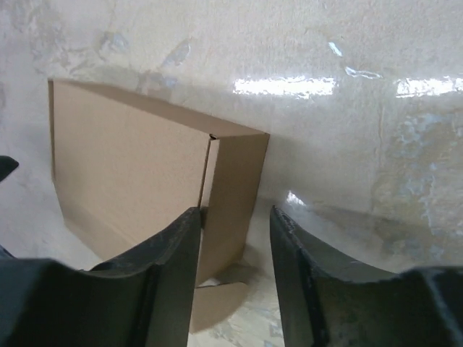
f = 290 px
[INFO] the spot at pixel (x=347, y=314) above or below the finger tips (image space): below
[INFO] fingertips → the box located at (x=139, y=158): 2.8 in
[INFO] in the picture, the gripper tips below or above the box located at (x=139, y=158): below
